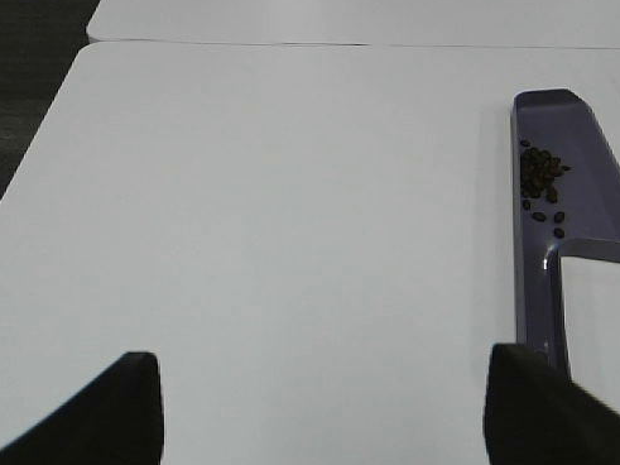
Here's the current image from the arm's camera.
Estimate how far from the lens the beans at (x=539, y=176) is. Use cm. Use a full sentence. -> The beans at (x=539, y=176) sits 51.8 centimetres from the camera.
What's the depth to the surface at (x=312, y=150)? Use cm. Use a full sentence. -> In this image, the depth of the surface at (x=312, y=150) is roughly 54.9 centimetres.
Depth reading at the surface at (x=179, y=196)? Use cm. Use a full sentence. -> In this image, the depth of the surface at (x=179, y=196) is roughly 51.2 centimetres.
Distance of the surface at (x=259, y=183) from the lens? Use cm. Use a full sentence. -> The surface at (x=259, y=183) lies at roughly 52.2 centimetres from the camera.
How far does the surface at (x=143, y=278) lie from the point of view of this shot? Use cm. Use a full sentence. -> From where the picture was taken, the surface at (x=143, y=278) is about 45.8 centimetres away.
